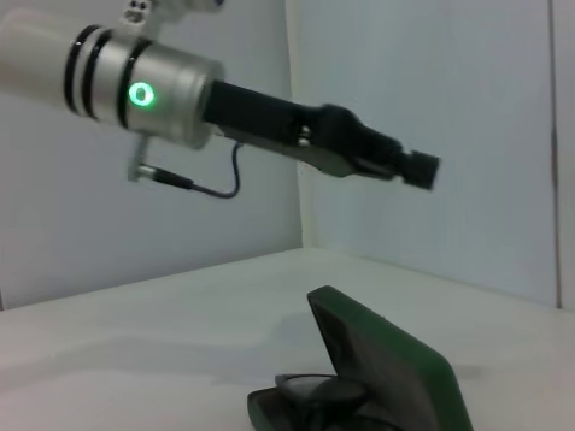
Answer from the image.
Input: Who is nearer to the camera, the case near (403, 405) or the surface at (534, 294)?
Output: case near (403, 405)
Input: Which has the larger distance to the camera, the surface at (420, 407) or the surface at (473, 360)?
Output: surface at (473, 360)
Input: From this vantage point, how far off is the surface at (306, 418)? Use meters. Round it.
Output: 0.43
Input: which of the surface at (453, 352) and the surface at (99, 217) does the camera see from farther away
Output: surface at (99, 217)
